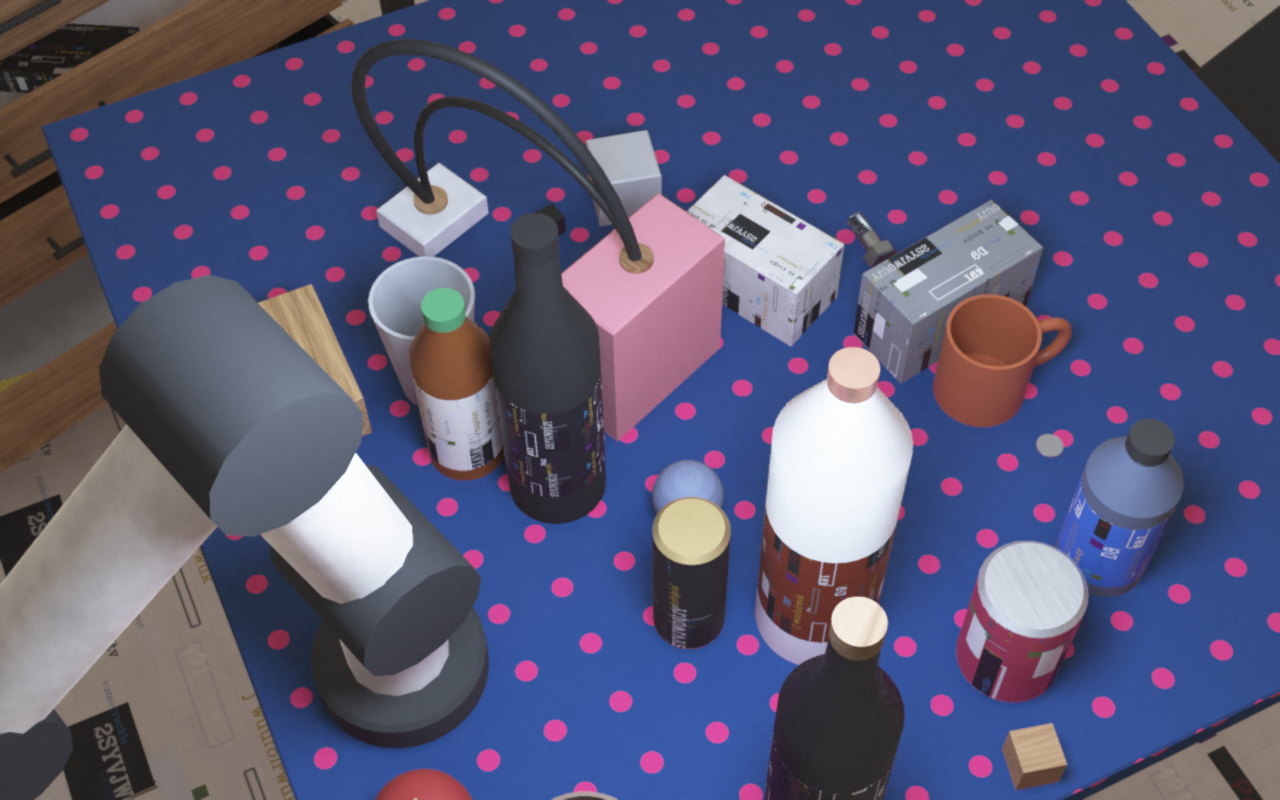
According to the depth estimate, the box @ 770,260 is 1.35 metres from the camera.
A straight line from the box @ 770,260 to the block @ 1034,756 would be 0.44 metres long.
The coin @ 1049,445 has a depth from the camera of 1.33 metres.
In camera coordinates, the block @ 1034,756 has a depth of 1.15 metres.
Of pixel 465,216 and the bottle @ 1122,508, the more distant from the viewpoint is pixel 465,216.
